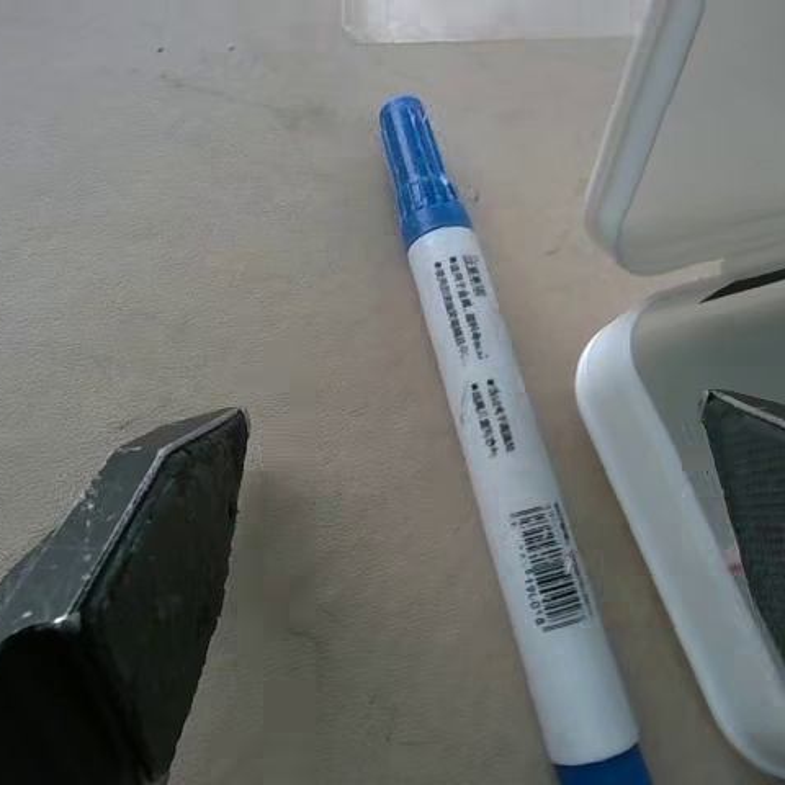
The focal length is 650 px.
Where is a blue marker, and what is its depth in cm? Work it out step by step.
Position in the image: (497, 476)
Edges: (466, 457), (539, 436)
Size in the image = sqrt((539 - 466)^2 + (457 - 436)^2) = 76 px
Real size ≈ 1.3 cm
Depth = focal length * real size / size in the image = 650 * 1.3 / 76 = 11.1 cm
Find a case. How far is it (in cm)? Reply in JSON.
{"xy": [668, 493], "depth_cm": 10.3}
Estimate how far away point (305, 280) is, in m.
0.13
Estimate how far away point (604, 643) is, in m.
0.10
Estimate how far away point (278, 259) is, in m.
0.13
